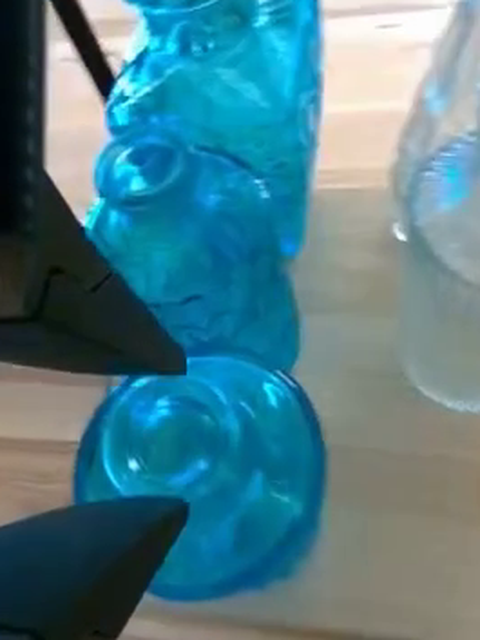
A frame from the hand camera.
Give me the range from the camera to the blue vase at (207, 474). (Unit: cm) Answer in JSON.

{"estimate_cm": 14.1}

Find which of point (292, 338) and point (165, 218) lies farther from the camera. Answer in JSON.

{"estimate": "point (292, 338)"}

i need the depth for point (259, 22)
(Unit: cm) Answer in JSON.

{"estimate_cm": 19.7}

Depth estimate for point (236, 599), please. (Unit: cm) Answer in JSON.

{"estimate_cm": 20.5}

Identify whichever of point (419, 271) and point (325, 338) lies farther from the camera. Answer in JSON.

{"estimate": "point (325, 338)"}

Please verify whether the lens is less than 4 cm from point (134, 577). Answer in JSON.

{"estimate": false}

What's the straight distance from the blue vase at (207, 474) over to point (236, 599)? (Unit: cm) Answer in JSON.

{"estimate_cm": 9.1}

